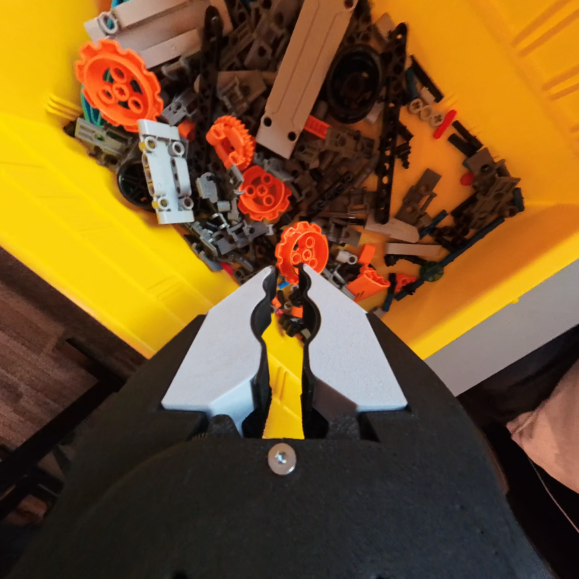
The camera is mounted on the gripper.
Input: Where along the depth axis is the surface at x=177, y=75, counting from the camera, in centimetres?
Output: 14.2
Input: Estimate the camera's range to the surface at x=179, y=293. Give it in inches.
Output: 5.8
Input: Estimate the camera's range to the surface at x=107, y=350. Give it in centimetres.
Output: 115.9
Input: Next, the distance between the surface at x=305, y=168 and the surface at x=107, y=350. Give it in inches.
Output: 54.3
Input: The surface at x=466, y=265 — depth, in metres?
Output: 0.166
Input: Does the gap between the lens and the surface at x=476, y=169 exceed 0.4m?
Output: no
